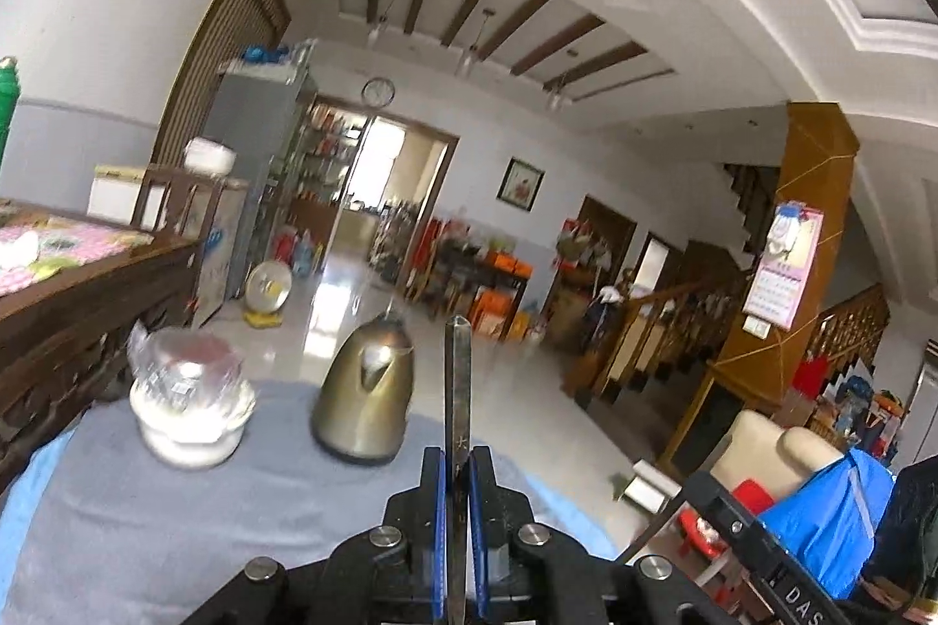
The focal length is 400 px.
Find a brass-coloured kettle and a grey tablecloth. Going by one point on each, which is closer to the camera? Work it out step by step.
Brass-coloured kettle: at (367, 391), depth ≈ 56.3 cm
Grey tablecloth: at (160, 527), depth ≈ 33.1 cm
Depths: 33.1 < 56.3
Closer: grey tablecloth
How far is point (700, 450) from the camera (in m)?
2.016
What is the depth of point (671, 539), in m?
1.642
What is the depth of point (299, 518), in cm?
44.9
